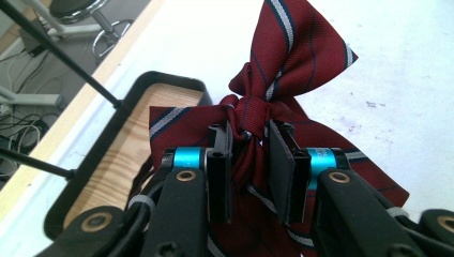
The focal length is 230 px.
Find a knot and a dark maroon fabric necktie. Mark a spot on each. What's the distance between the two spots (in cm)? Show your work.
Knot: at (253, 108), depth ≈ 9.8 cm
Dark maroon fabric necktie: at (301, 55), depth ≈ 10.1 cm
Offset in the image plane ≈ 3.2 cm
Depth offset = 10.1 - 9.8 = 0.3 cm
Straight-line distance = sqrt(offset in the image plane^2 + depth offset^2) = sqrt(3.2^2 + 0.3^2) = 3.2 cm
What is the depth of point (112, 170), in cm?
25.4
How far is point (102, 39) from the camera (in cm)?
138.6
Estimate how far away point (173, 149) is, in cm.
8.1
